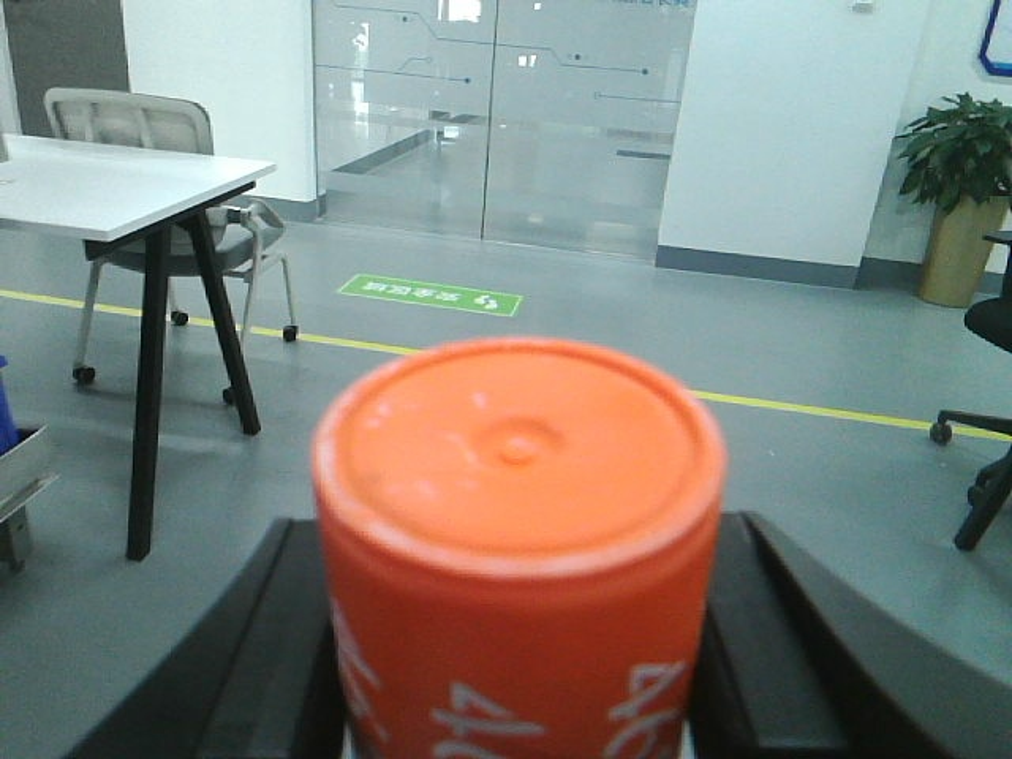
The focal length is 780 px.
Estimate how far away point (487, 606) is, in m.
0.07
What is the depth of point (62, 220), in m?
1.34
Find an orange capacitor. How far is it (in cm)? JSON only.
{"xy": [521, 524], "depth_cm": 7.3}
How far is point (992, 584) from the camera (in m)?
1.77
